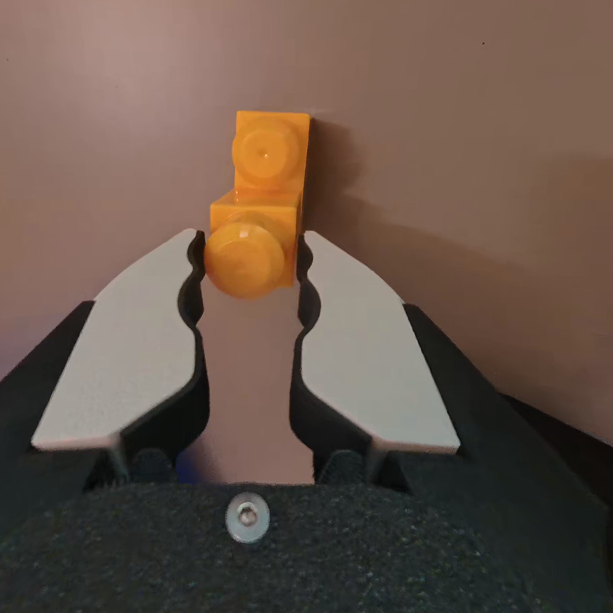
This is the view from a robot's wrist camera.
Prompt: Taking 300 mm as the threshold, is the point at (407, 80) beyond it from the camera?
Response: No

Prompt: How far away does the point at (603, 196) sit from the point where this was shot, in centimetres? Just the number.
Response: 19.5

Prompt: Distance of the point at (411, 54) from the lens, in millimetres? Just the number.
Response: 167

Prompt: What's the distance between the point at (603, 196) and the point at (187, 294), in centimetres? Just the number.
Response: 20.5

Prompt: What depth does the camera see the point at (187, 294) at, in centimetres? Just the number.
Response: 9.4

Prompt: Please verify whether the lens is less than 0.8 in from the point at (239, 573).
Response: No

